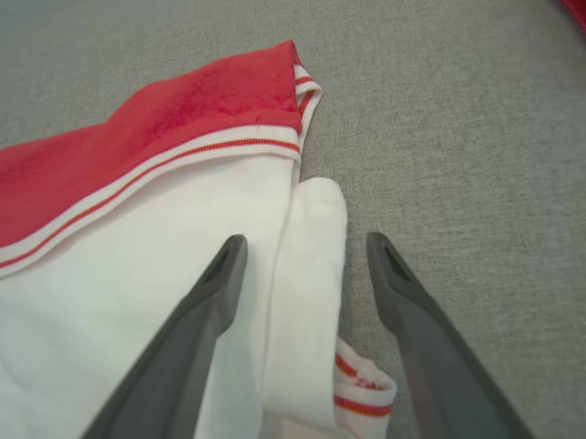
Input: whats closer to the camera pixel (398, 147) or pixel (119, 89)
Output: pixel (398, 147)
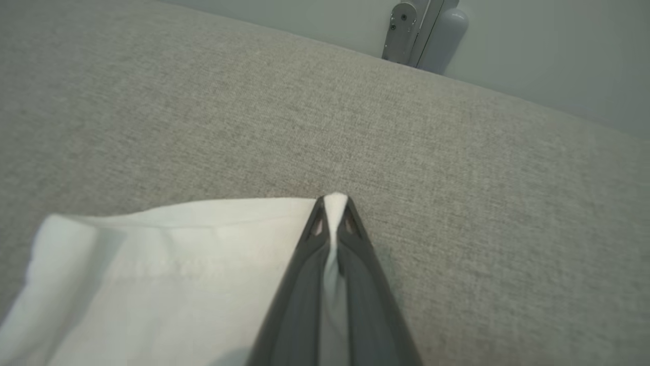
Input: whats closer to the camera pixel (555, 247) or pixel (408, 91)
Output: pixel (555, 247)
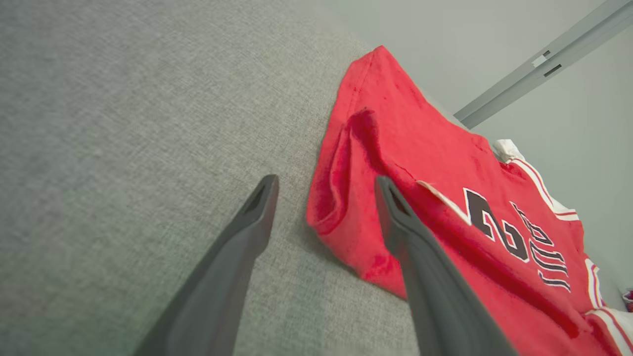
Input: whats closer to the camera pixel (308, 80) or pixel (68, 220)
Output: pixel (68, 220)
